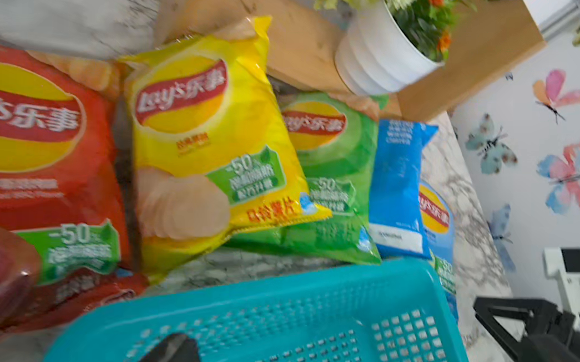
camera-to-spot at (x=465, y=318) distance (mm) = 587
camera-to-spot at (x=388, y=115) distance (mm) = 542
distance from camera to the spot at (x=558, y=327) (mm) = 351
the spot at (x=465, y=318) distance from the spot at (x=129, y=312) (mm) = 532
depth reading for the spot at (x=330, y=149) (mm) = 383
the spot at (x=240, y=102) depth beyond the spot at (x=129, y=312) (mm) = 92
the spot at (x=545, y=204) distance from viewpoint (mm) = 730
